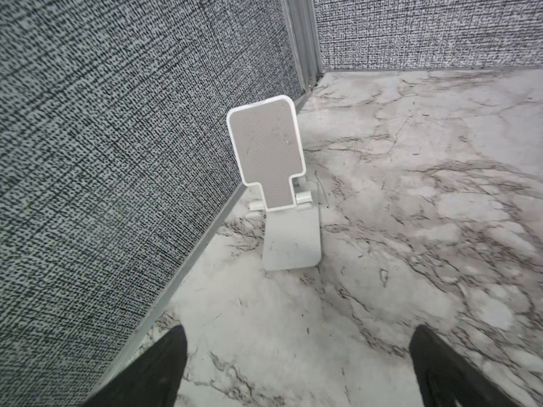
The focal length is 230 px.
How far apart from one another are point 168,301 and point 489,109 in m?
0.462

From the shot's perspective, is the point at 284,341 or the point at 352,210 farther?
the point at 352,210

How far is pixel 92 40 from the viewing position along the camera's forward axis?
0.239 metres

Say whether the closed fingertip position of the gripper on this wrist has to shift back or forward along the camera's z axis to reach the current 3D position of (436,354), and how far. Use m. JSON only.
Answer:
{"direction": "back", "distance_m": 0.022}

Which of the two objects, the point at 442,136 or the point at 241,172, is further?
the point at 442,136

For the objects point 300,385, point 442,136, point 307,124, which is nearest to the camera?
point 300,385

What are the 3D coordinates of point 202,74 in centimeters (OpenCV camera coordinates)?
(-9.3, -16.7, 33.2)

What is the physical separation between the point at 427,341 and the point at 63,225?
318 mm

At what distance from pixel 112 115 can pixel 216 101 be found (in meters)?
0.140

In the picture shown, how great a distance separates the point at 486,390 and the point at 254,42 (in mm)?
460

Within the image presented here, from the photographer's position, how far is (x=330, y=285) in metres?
0.219

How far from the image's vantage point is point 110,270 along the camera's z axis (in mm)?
292

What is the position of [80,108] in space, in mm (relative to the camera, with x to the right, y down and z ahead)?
(-181, -85, 243)

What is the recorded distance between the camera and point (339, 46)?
45.5cm

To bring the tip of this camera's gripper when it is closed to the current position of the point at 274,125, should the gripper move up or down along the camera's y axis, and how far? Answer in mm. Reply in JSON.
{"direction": "up", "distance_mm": 120}

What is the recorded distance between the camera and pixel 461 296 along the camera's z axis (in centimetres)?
17.4

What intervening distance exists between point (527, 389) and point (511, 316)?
1.73 inches

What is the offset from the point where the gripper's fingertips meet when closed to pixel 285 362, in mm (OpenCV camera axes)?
(4, 78, 104)

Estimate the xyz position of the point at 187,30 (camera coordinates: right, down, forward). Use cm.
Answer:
(-10.3, -20.3, 30.5)

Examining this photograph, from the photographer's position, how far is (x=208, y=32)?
0.327 m

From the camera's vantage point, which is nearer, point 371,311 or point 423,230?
point 371,311

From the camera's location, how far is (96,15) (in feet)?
0.777

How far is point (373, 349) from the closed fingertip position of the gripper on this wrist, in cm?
12.8

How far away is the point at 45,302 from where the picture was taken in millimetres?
253

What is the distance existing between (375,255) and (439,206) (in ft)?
0.287

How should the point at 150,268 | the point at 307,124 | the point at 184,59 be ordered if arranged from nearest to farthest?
1. the point at 184,59
2. the point at 150,268
3. the point at 307,124

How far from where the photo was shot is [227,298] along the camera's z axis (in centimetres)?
25.1
